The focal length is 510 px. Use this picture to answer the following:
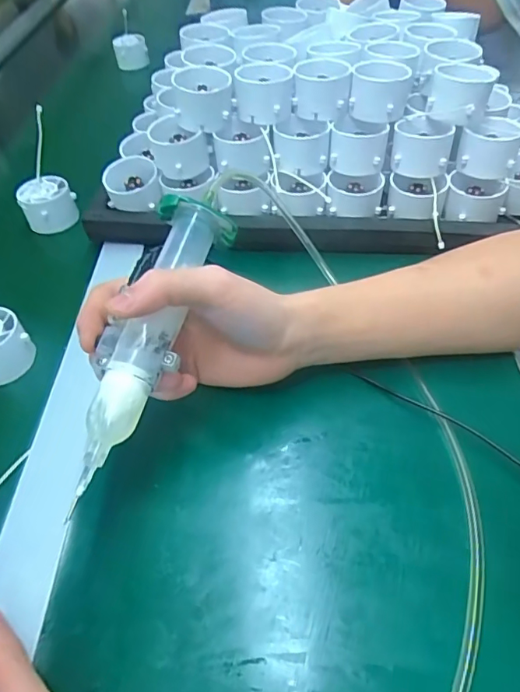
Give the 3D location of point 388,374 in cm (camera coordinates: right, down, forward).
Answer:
(9.0, 2.0, 35.6)

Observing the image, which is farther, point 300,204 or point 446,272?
point 300,204

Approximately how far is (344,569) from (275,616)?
0.144 feet

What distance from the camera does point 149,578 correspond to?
0.899 feet

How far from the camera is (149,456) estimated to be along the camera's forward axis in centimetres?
32.2

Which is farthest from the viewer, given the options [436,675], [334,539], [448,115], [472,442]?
[448,115]

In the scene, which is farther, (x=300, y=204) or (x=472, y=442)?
(x=300, y=204)

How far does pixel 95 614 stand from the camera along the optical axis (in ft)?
0.852

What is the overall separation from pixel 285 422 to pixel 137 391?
11.2 centimetres

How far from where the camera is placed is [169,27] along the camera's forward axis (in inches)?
41.16

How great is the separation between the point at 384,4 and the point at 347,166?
0.854 feet

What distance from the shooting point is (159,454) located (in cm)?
32.4

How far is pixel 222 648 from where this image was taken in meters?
0.254

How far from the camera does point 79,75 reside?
85.8 centimetres

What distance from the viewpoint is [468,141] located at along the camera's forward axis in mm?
429

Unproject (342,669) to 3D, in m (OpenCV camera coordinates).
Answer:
(0.040, 0.158, 0.247)

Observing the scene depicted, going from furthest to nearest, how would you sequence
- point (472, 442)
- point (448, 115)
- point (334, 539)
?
point (448, 115) > point (472, 442) > point (334, 539)

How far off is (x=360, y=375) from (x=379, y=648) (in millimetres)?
167

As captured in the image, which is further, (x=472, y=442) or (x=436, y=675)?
(x=472, y=442)

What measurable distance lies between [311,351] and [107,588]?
0.183 meters

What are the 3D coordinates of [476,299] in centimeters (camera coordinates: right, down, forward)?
(14.6, -3.1, 34.2)

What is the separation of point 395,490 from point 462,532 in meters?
0.042

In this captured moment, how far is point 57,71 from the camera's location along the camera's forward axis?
2.843ft
